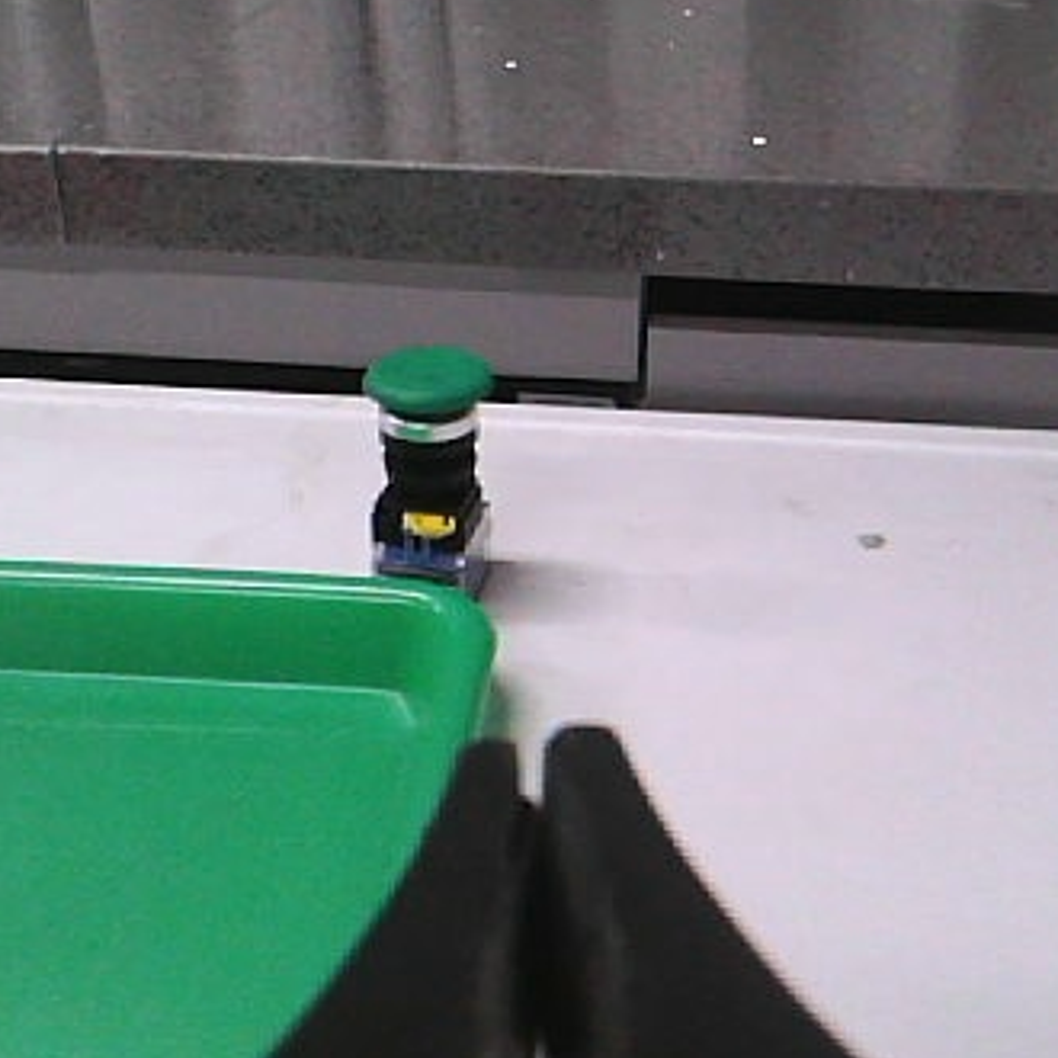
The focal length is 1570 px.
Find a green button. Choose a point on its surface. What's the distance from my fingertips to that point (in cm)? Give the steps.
Where the fingertips would meet: pixel (556, 854), depth ≈ 11.7 cm
Green button: pixel (424, 379), depth ≈ 45.6 cm
Ahead = object depth - fingertip depth = 45.6 - 11.7 = 33.9 cm
Right of the fingertips ≈ -3.6 cm
Down from the fingertips ≈ -4.6 cm
Straight-line distance = sqrt(ahead^2 + right^2 + down^2) = sqrt(33.9^2 + (-3.6)^2 + (-4.6)^2) = 34.4 cm
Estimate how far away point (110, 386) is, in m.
0.639
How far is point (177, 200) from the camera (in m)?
0.596
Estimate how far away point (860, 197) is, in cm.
55.7
